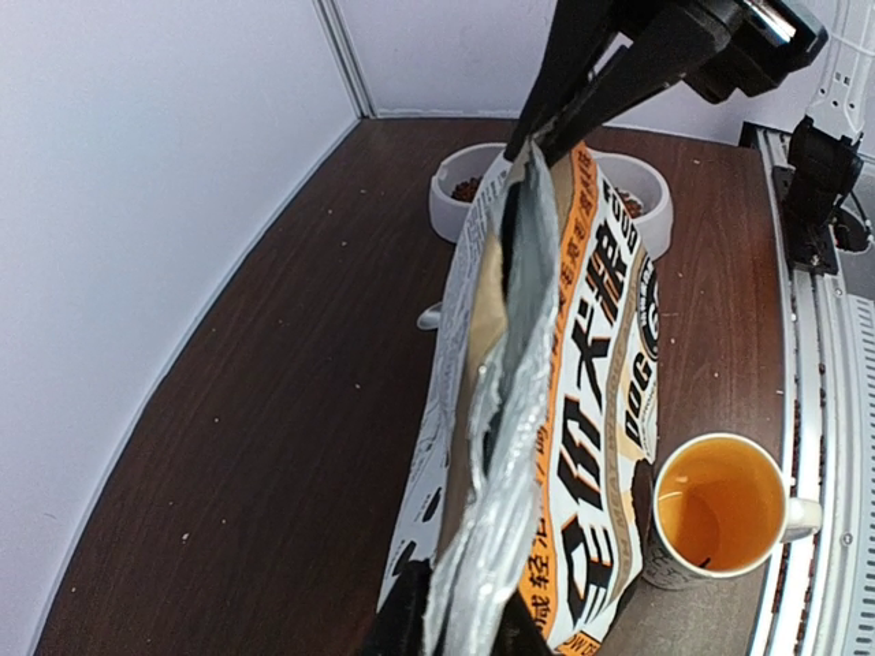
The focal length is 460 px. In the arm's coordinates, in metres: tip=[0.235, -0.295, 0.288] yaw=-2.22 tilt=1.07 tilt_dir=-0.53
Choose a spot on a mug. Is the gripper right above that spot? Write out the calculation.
Mug: pixel (725, 509)
Where the gripper would land: (530, 617)
Offset right in the image ~ 0.160 m
Offset up in the image ~ 0.061 m
Image right, in the arm's axes = (cos(yaw), sin(yaw)) = (cos(-2.22), sin(-2.22)) = (-0.605, -0.797)
Image up, in the arm's axes = (-sin(yaw), cos(yaw)) = (0.797, -0.605)
Move = offset right * image right + offset up * image up = 0.160 * (-0.605, -0.797) + 0.061 * (0.797, -0.605) = (-0.048, -0.164) m
Goal = tip + move = (0.235, -0.295) + (-0.048, -0.164) = (0.187, -0.459) m
Length of the move = sqrt((-0.048)**2 + (-0.164)**2) = 0.171 m
Lined up (within 0.02 m)? 0.171 >= 0.02, so no
